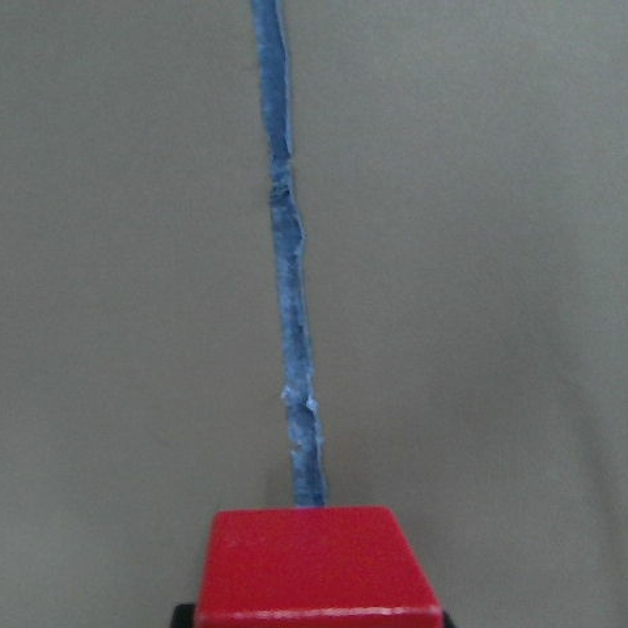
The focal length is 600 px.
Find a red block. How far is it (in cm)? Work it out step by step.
Pixel: (301, 568)
Edges: (206, 567), (419, 567)
Apparent size = 419 - 206 = 213 px
Physical size ≈ 4.7 cm
Depth = focal length * physical size / apparent size = 600 * 4.7 / 213 = 13.2 cm
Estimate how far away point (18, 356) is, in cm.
19.3
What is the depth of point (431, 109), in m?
0.176
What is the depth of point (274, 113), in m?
0.181
